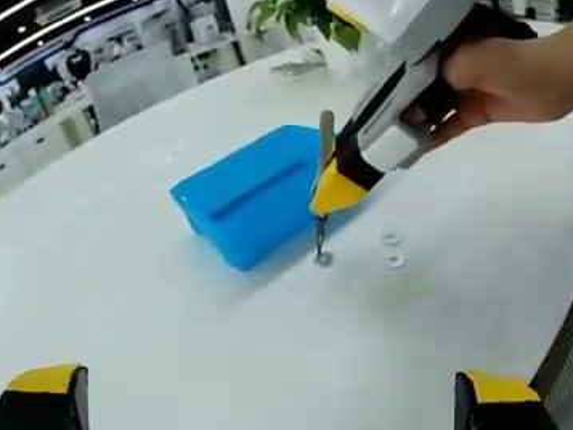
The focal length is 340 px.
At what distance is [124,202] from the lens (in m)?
0.483

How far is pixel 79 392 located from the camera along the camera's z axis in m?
0.080

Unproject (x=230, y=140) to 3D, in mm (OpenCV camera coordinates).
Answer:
(-96, -127, 563)

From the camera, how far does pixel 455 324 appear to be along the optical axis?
200 mm

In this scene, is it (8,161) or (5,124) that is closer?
(8,161)

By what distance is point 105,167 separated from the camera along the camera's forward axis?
658 millimetres

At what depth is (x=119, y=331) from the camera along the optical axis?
0.889ft

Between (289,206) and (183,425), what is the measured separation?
0.200 meters

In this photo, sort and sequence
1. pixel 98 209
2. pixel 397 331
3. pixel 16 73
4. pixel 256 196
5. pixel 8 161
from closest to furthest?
pixel 397 331 → pixel 256 196 → pixel 98 209 → pixel 8 161 → pixel 16 73

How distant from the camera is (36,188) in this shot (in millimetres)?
739

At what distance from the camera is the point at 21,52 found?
341.9 cm

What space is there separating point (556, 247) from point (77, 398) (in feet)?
1.044

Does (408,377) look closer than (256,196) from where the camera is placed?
Yes

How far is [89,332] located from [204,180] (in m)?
0.204

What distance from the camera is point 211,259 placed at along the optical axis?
32.4 cm

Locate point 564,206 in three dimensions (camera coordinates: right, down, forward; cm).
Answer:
(26.7, -0.6, 24.5)

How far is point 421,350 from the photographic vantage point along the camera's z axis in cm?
19.4

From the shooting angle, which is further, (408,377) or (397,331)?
(397,331)

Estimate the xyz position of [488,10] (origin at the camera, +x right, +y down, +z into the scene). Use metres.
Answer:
(0.123, -0.121, 0.149)

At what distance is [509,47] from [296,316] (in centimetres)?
22.9

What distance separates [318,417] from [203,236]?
22.4 centimetres

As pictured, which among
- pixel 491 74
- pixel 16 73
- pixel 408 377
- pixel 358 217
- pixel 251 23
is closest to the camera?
pixel 491 74

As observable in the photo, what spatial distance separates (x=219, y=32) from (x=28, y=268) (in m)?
3.380
